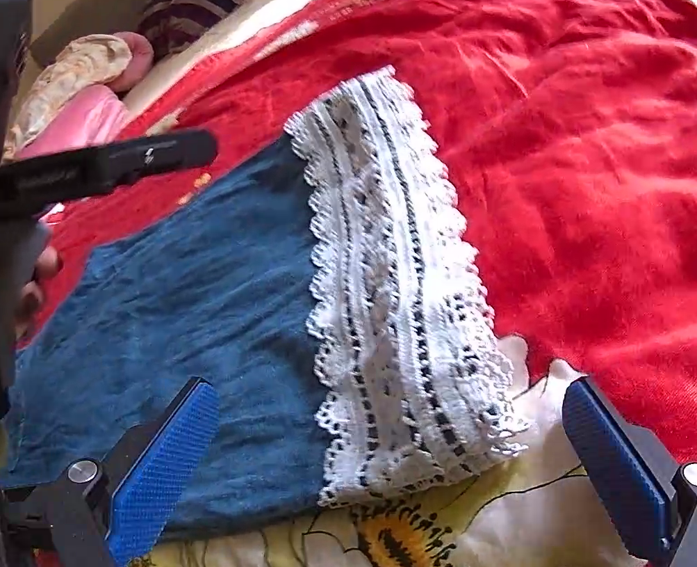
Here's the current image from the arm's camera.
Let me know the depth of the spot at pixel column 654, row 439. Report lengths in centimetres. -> Somewhere near 7.0 centimetres.
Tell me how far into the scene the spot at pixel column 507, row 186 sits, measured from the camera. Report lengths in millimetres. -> It's about 164 millimetres away.
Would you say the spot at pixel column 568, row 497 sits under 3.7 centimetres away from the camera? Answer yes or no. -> no
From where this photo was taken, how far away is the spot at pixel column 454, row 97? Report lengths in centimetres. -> I'd estimate 21.3 centimetres.
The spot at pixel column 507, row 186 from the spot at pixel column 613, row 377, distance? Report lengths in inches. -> roughly 3.6 inches
